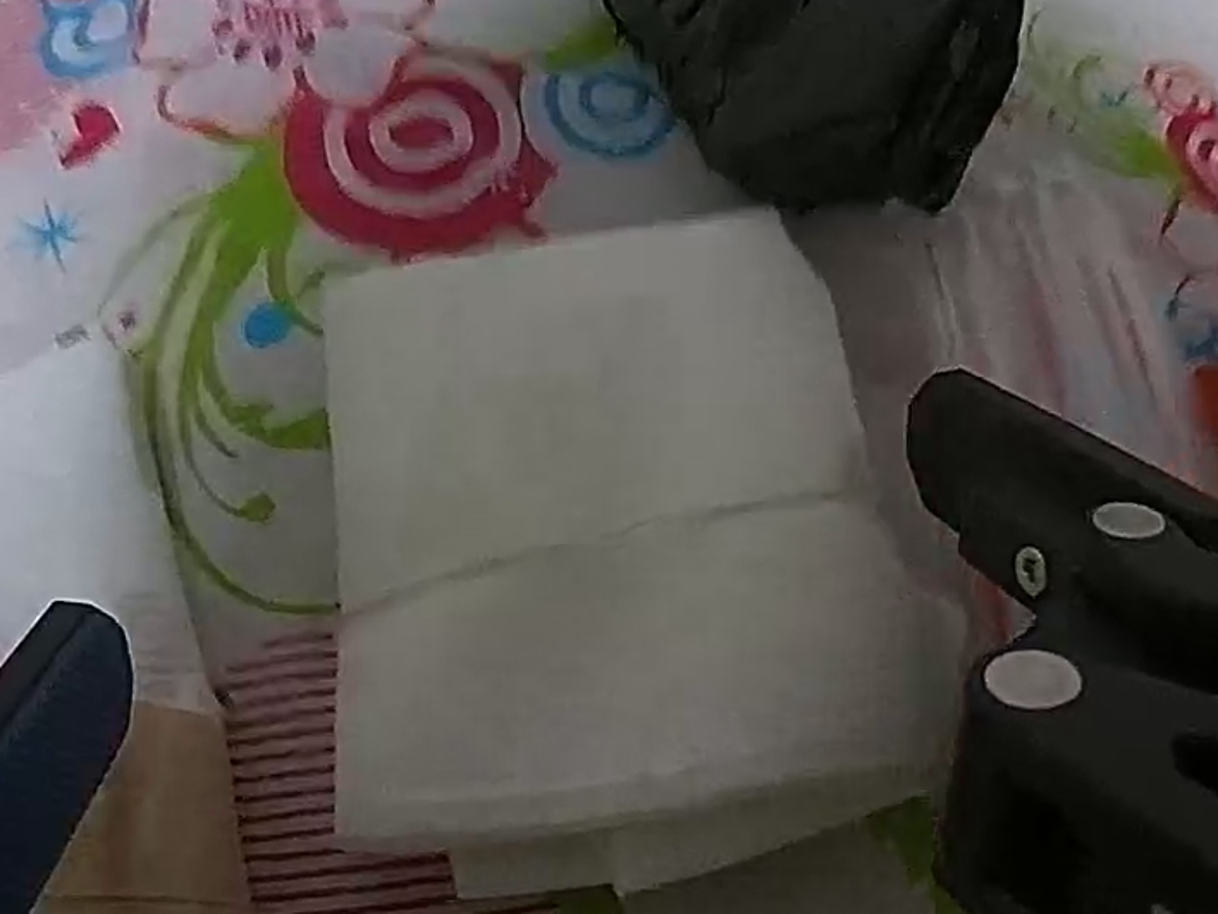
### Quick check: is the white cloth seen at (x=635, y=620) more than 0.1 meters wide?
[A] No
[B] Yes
[A] No

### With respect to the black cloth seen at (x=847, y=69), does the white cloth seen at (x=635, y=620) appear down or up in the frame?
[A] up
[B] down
[B] down

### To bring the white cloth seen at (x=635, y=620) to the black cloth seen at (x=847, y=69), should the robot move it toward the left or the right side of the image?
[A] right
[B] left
[A] right

